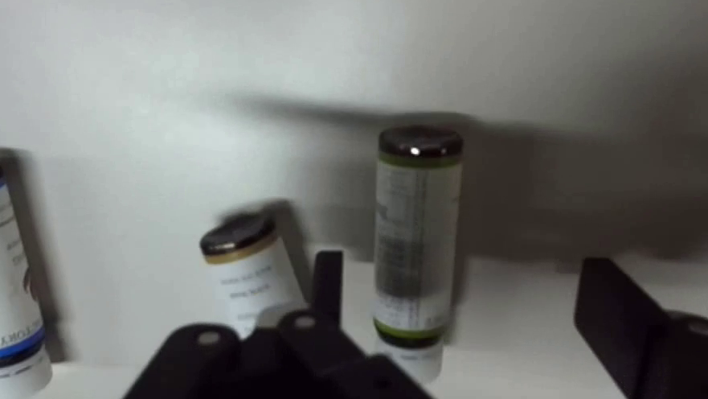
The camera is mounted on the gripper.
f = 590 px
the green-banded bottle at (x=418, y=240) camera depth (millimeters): 168
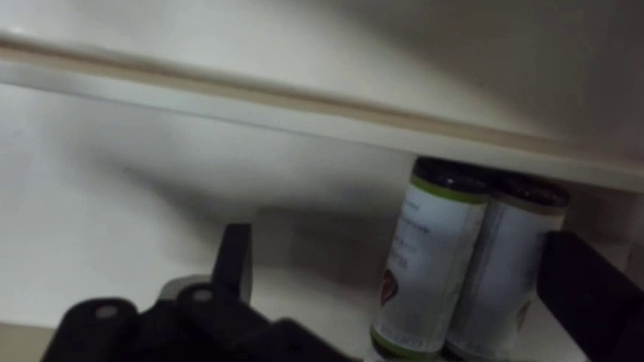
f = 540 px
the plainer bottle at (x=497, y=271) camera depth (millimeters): 160
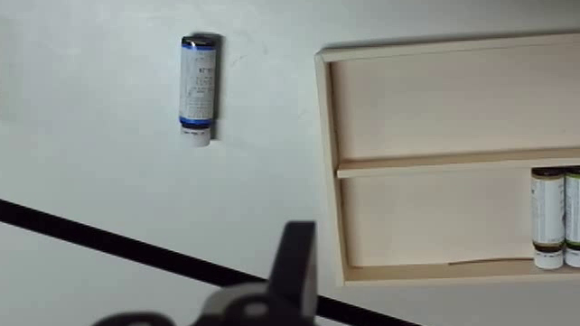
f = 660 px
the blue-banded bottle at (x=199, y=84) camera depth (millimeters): 487
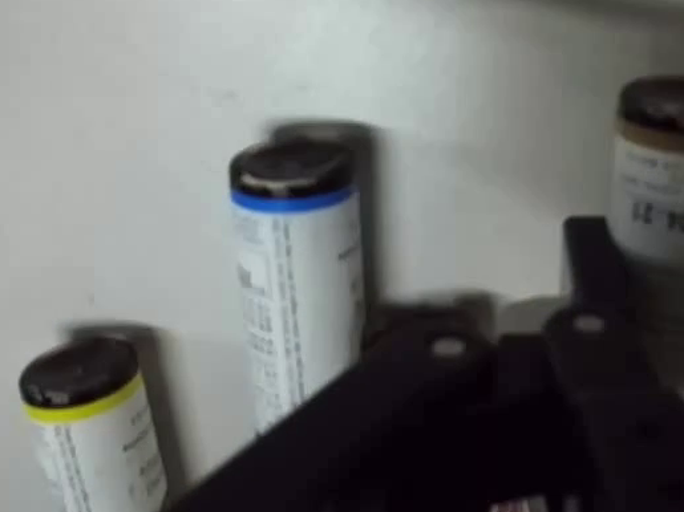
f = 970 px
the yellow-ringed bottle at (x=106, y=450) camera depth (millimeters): 222
